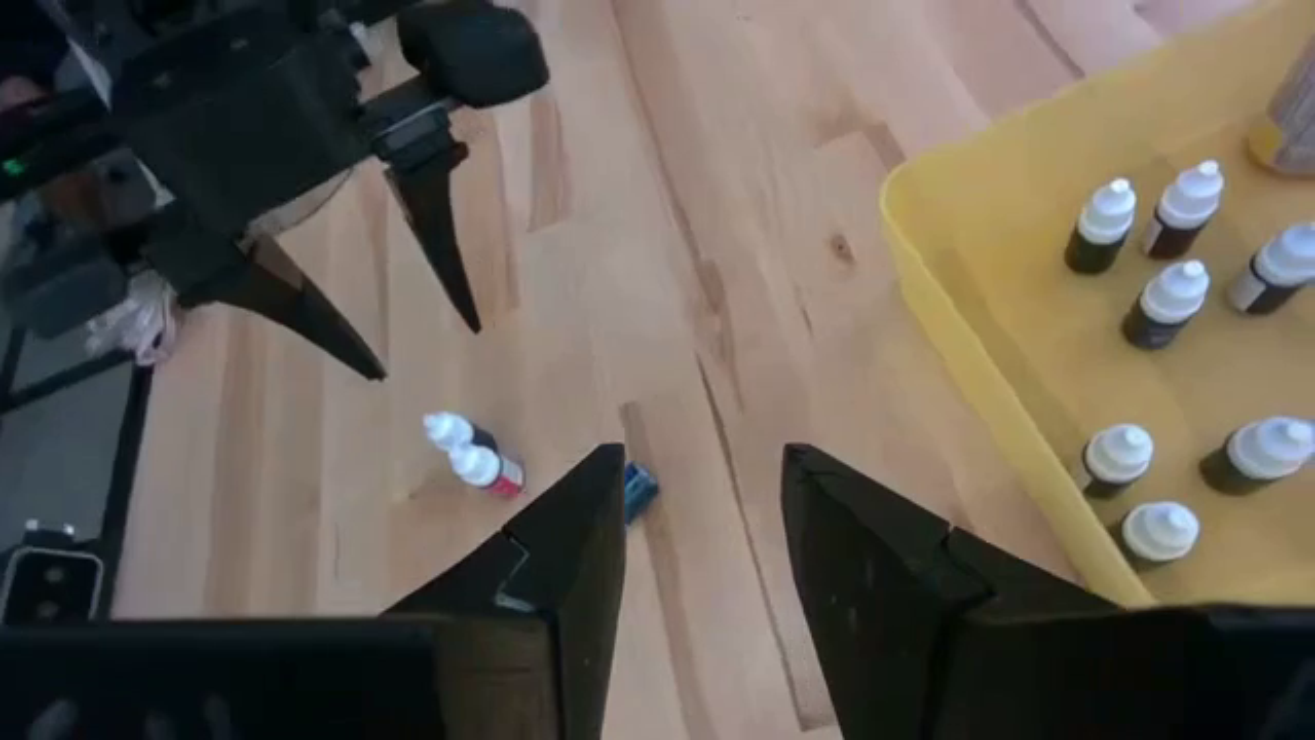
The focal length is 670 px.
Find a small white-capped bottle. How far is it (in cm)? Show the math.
Pixel: (1194, 194)
Endpoints: (1150, 256), (1217, 163)
Size in the image = sqrt((1217 - 1150)**2 + (256 - 163)**2) = 115 px
Actual size ~ 4.4 cm
Depth = focal length * actual size / size in the image = 670 * 4.4 / 115 = 25.6 cm
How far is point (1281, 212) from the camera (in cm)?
27.4
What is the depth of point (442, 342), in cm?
38.5
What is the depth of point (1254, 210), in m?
0.277
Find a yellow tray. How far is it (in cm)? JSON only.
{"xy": [983, 198], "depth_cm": 28.6}
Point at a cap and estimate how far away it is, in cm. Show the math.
Pixel: (1161, 527)
Endpoints: (1160, 502), (1160, 560)
Size in the image = 560 - 502 = 58 px
Actual size ~ 1.8 cm
Depth = focal length * actual size / size in the image = 670 * 1.8 / 58 = 20.8 cm
